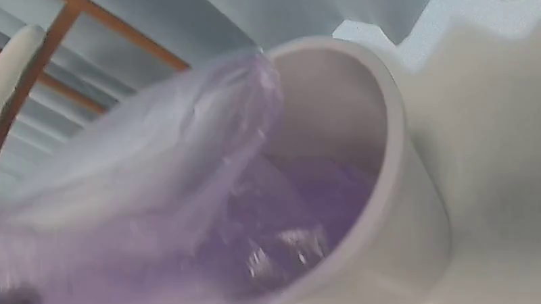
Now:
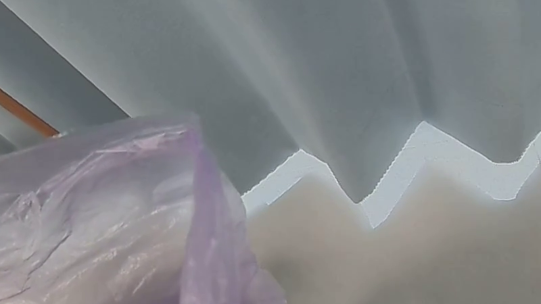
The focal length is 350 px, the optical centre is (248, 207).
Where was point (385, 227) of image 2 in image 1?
[423, 66]
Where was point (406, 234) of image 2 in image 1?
[442, 73]
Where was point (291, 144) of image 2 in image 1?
[337, 16]
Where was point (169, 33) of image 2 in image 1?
out of view
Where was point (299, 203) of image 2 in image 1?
hidden
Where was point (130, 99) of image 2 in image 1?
out of view
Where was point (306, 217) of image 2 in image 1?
hidden
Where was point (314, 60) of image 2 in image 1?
out of view
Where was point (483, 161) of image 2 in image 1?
[499, 12]
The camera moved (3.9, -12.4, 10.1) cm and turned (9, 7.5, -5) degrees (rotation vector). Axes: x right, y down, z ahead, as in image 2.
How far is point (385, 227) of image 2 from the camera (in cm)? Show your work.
Match in image 1: (423, 66)
Lens distortion: too large to triangulate
Estimated depth ≈ 40.5 cm
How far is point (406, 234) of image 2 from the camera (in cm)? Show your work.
Match in image 1: (442, 73)
Lens distortion: too large to triangulate
Estimated depth ≈ 38.4 cm
